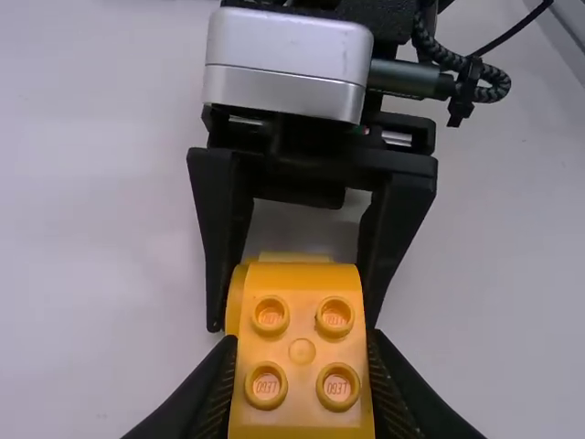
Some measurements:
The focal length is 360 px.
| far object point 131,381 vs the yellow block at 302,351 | point 131,381 |
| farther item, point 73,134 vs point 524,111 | point 524,111 |
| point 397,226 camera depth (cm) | 14.3 |
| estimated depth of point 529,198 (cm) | 23.5 |
